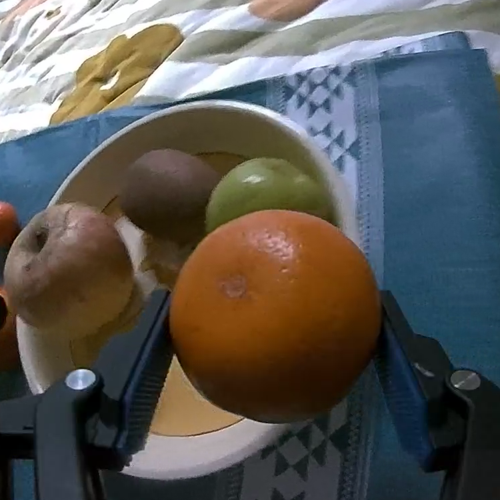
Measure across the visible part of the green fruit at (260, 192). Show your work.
True size ≈ 5.1 cm
Endpoints: (210, 196), (325, 188)
Size in the image = √((325 − 210)² + (196 − 188)²) = 115 px
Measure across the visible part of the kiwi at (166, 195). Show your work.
True size ≈ 4.7 cm
Endpoints: (155, 236), (179, 151)
Size in the image = √((179 − 155)² + (236 − 151)²) = 88 px
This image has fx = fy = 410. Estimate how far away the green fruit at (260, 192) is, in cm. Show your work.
Distance = focal length × true size ÷ size in the image = 410 × 5.1 ÷ 115 = 18.2 cm
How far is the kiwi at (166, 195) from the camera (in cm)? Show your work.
Distance = focal length × true size ÷ size in the image = 410 × 4.7 ÷ 88 = 21.9 cm
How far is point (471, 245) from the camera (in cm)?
16.9
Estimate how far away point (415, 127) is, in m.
0.211
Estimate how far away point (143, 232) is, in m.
0.217
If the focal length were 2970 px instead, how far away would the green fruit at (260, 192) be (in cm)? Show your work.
Distance = focal length × true size ÷ size in the image = 2970 × 5.1 ÷ 115 = 131.7 cm
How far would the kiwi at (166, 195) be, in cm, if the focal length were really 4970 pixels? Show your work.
Distance = focal length × true size ÷ size in the image = 4970 × 4.7 ÷ 88 = 265.4 cm
